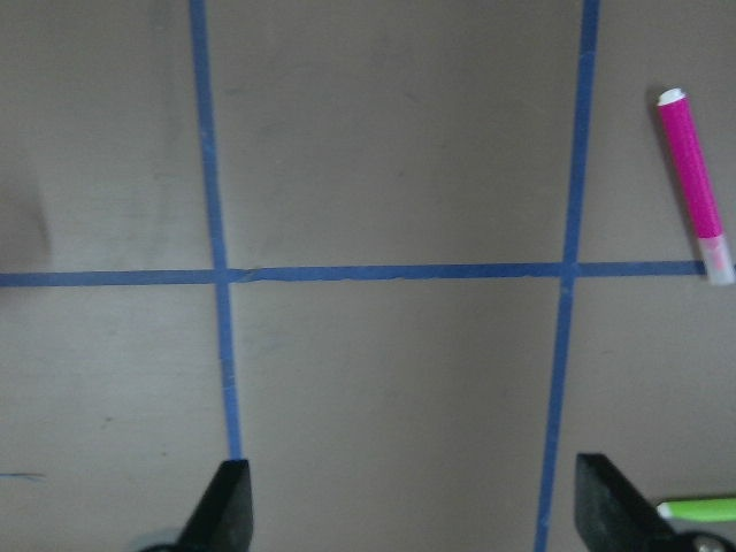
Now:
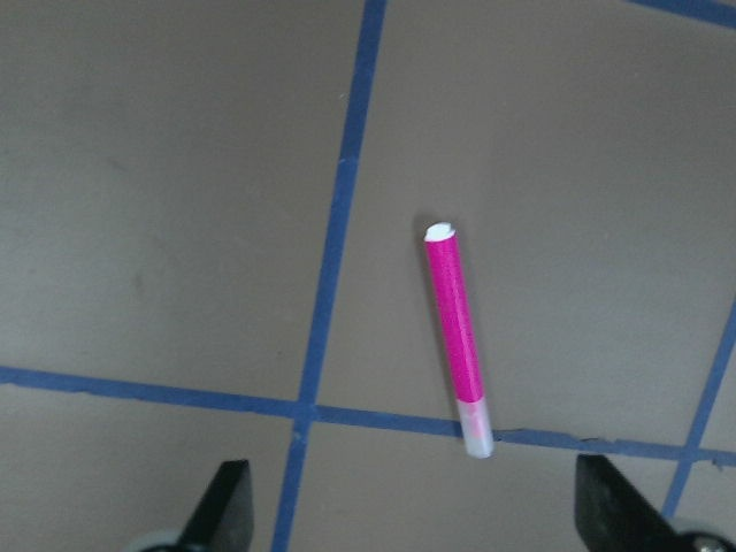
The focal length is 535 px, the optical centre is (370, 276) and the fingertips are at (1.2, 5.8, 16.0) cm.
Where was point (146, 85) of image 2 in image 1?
[425, 30]
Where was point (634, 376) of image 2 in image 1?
out of view
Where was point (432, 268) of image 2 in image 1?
[667, 129]
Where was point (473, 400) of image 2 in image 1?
[715, 235]
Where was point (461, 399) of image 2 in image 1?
[703, 237]
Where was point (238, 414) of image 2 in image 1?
[517, 279]
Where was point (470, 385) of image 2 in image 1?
[712, 222]
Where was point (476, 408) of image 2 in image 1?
[718, 242]
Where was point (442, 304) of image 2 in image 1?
[679, 159]
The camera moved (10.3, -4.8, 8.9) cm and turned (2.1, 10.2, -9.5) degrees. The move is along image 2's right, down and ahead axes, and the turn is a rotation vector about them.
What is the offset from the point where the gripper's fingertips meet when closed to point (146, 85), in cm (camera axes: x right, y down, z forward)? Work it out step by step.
In image 1: (425, 30)
Lens distortion: small
Without the rotation = (425, 30) rotated by (-2.1, -10.2, 9.5) degrees = (367, 60)
Shift in x = 367 − 146 = 221 px
Pixels from centre = 367 − 370 = -3 px
Depth = (focal length × move right − pixels from centre × move ahead) ÷ shift = (535 × 10.3 − (-3) × 8.9) ÷ 221 = (5510.5 − (-26.7)) ÷ 221 = 5537.2 ÷ 221 = 25.1 cm
Right of the camera = (x − centre x) × depth ÷ focal length = (146 − 370) × 25.1 ÷ 535 = -10.5 cm
Down from the camera = (y − centre y) × depth ÷ focal length = (85 − 276) × 25.1 ÷ 535 = -9.0 cm
Offset = (right, down, depth) − fingertips = (-10.5, -9.0, 25.1) − (1.2, 5.8, 16.0) = (-11.7, -14.8, 9.1) cm
Would the fingertips close on that exact spot? no
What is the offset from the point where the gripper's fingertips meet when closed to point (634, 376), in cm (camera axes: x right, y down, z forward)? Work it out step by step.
In image 1: out of view, so can't triangulate
Depth by eye ≈ 30.9 cm
Right of the camera = (x − centre x) × depth ÷ focal length = (634 − 370) × 30.9 ÷ 535 = 15.2 cm
Down from the camera = (y − centre y) × depth ÷ focal length = (376 − 276) × 30.9 ÷ 535 = 5.8 cm
Offset = (right, down, depth) − fingertips = (15.2, 5.8, 30.9) − (1.2, 5.8, 16.0) = (14.0, 0.0, 14.9) cm
Would the fingertips close on that exact spot? no
